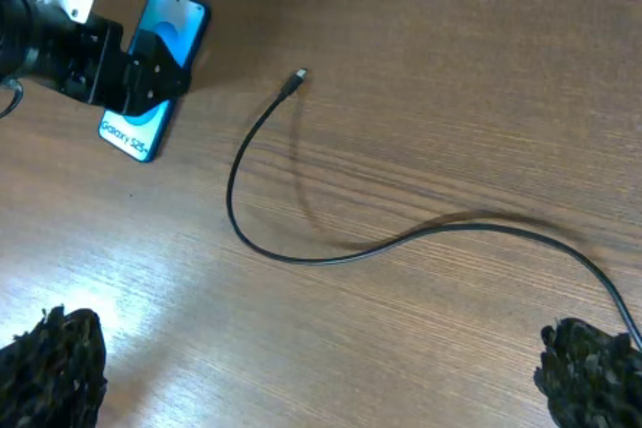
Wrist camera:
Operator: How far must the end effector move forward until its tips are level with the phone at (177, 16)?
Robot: For the fingertips to be even with the phone at (177, 16), the arm must advance 0.383 metres.
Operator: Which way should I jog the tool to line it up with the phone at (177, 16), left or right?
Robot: With respect to the fingers, the phone at (177, 16) is located on the left.
